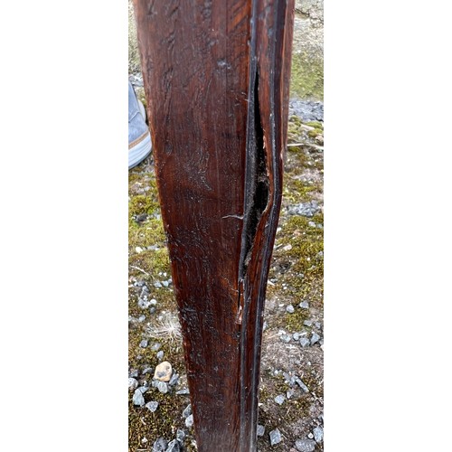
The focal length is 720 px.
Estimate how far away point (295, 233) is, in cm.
84.0
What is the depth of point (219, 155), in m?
0.51
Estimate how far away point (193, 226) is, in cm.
52.4
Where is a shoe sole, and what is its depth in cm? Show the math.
Location: (139, 150)
Edge pixels: (128, 168), (150, 135)
Span in pixels = sqrt((150 - 128)^2 + (168 - 135)^2) = 40 px
True span: about 5.2 cm
Distance = focal length * true span / span in pixels = 720 * 5.2 / 40 = 93.6 cm
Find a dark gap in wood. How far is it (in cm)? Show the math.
Location: (254, 179)
Edge pixels: (241, 278), (258, 72)
Span in pixels = sqrt((258 - 241)^2 + (278 - 72)^2) = 207 px
True span: about 14.6 cm
Distance = focal length * true span / span in pixels = 720 * 14.6 / 207 = 50.8 cm
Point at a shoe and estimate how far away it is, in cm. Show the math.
Location: (137, 130)
Edge pixels: (129, 81), (139, 162)
Span in pixels = sqrt((139 - 129)^2 + (162 - 81)^2) = 82 px
True span: about 10.5 cm
Distance = focal length * true span / span in pixels = 720 * 10.5 / 82 = 92.2 cm
